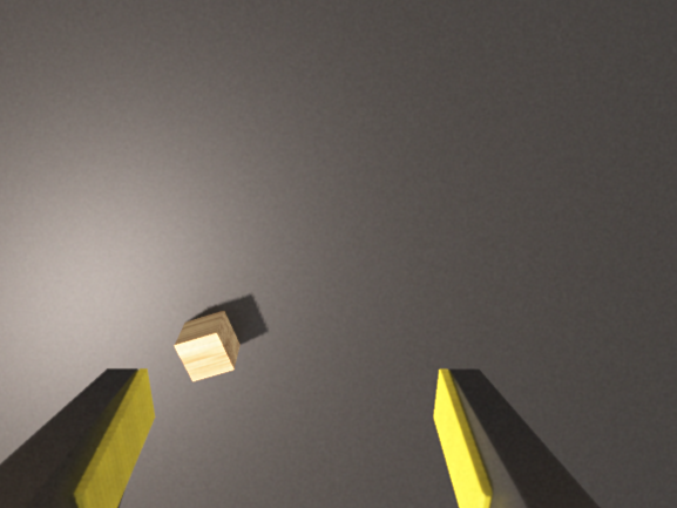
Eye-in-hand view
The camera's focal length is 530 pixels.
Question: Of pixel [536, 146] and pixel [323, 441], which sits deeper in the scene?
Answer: Pixel [323, 441] is further.

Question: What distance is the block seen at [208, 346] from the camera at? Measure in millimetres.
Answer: Depth: 385 millimeters.

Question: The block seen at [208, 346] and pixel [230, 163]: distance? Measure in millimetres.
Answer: About 134 millimeters apart.

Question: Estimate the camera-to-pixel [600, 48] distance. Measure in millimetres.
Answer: Depth: 346 millimeters.

